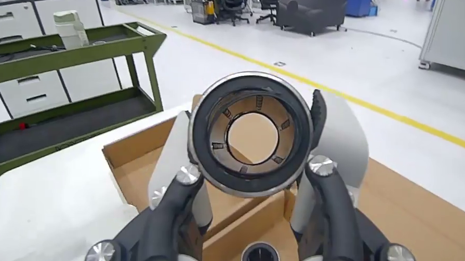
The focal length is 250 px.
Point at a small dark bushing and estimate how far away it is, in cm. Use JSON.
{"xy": [259, 258], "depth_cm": 33.9}
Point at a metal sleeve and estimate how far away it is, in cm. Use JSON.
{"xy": [251, 181], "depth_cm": 10.8}
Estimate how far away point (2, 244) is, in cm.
40.7
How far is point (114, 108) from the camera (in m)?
1.17
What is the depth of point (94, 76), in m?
1.83
